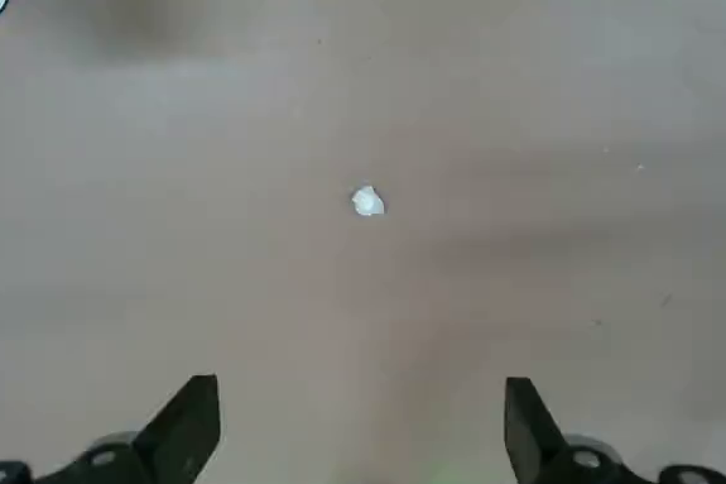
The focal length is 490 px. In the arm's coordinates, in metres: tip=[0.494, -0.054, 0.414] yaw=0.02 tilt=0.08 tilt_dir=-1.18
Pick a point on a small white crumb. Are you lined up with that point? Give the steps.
Small white crumb: at (369, 201)
Spot straight below the gripper: (378, 196)
Gap right in the picture ≈ -0.010 m
Gap up in the picture ≈ -0.005 m
Picture right, in the arm's axes = (cos(yaw), sin(yaw)) = (cos(0.02), sin(0.02)) = (1.000, 0.020)
Picture up, in the arm's axes = (-sin(yaw), cos(yaw)) = (-0.020, 1.000)
Move = gap right × picture right + gap up × picture up = -0.010 × (1.000, 0.020) + (-0.005) × (-0.020, 1.000) = (-0.010, -0.005) m
Goal = tip + move = (0.494, -0.054) + (-0.010, -0.005) = (0.484, -0.059) m
Distance to move = √((-0.010)² + (-0.005)²) = 0.011 m
Lined up (within 0.02 m)? 0.011 < 0.02, so yes
